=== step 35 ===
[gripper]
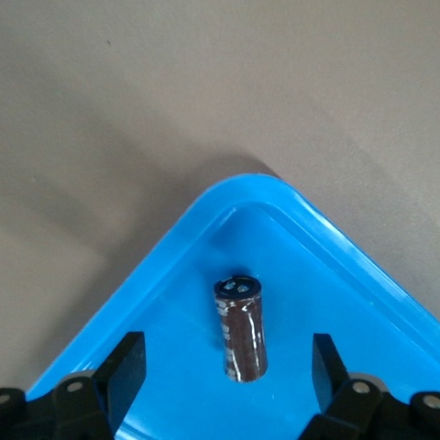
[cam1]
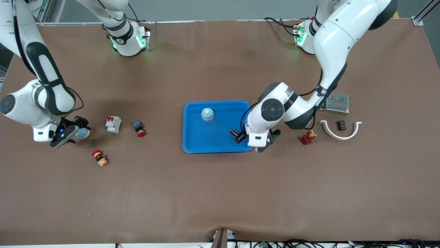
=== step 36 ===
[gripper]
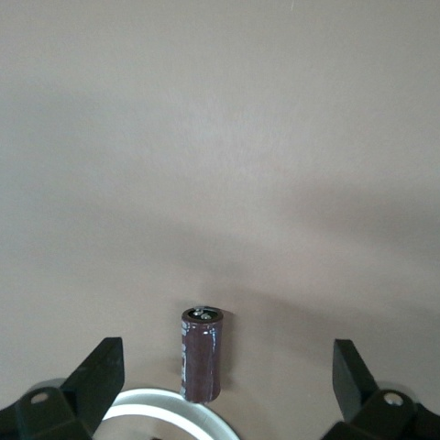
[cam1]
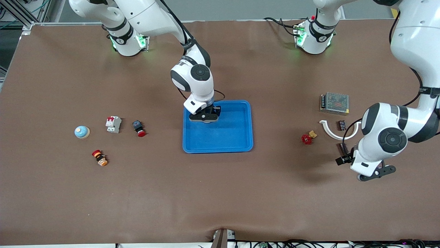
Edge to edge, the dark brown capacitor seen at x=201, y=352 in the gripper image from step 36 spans 2.9cm.
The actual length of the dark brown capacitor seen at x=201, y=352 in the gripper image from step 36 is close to 6.6cm.
